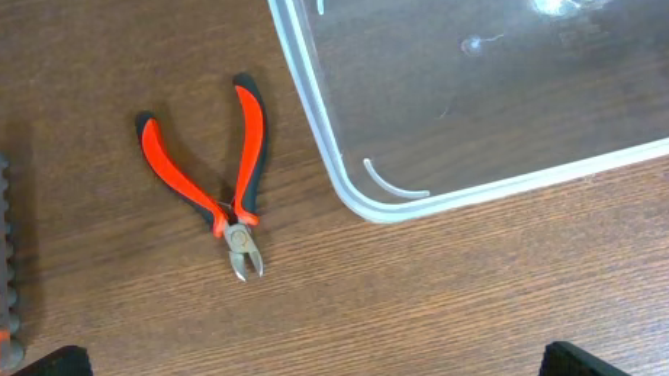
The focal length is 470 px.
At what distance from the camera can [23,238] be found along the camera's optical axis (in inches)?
9.99

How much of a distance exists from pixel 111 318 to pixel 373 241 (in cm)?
14.4

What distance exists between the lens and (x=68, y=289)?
24.6 centimetres

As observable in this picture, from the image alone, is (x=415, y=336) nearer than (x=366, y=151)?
Yes

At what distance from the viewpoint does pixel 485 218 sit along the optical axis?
246mm

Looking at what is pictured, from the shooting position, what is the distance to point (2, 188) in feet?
0.83

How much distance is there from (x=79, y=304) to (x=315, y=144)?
153 mm

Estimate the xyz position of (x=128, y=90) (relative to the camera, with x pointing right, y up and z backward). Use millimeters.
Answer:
(-120, 56, -271)

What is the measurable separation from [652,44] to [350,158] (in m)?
0.17

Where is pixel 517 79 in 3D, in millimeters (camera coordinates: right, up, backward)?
(99, 59, -261)

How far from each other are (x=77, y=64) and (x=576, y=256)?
298mm

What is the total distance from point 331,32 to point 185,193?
4.82 inches

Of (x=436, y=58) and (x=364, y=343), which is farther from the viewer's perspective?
(x=436, y=58)

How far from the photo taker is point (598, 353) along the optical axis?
229 millimetres

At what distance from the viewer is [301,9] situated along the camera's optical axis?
27.6 centimetres

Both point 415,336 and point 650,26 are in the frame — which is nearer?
point 415,336

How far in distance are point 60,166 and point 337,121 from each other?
15.9cm

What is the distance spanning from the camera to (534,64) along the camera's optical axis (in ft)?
0.86

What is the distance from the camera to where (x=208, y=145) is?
0.855 ft

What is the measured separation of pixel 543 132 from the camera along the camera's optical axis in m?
0.25

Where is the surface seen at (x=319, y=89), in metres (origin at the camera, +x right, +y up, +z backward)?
(-0.008, 0.055, -0.264)
